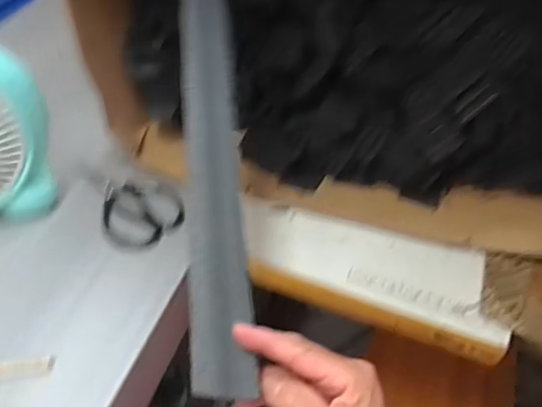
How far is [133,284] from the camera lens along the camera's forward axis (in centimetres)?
58.9

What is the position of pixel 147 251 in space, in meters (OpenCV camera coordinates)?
(-0.151, 0.058, 0.623)

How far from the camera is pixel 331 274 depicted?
0.619 metres

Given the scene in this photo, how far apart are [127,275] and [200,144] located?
22.7 cm

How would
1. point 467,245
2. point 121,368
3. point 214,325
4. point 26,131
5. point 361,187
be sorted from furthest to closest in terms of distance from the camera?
point 361,187 → point 467,245 → point 26,131 → point 121,368 → point 214,325

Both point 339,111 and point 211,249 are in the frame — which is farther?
point 339,111

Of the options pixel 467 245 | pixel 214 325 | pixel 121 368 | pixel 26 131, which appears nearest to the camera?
pixel 214 325

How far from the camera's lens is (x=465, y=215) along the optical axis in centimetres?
67.1

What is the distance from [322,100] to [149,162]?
0.805 feet

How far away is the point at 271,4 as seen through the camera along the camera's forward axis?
25.42 inches

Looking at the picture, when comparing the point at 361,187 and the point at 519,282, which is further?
the point at 361,187

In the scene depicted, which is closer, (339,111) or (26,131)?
(26,131)

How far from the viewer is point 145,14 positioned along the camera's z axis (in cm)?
66.1

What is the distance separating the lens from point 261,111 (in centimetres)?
71.8

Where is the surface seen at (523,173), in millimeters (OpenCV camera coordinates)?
(296, -36, 656)

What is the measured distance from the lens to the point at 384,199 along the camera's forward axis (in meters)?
0.703

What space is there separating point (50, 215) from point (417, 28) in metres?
0.493

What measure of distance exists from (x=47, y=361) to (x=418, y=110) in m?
0.494

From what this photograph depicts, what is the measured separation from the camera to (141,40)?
0.672m

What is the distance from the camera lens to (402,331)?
1.949ft

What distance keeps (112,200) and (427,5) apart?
0.436 meters

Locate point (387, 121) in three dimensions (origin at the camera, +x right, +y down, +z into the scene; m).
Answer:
(0.138, -0.099, 0.648)

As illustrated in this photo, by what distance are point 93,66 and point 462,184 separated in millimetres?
483
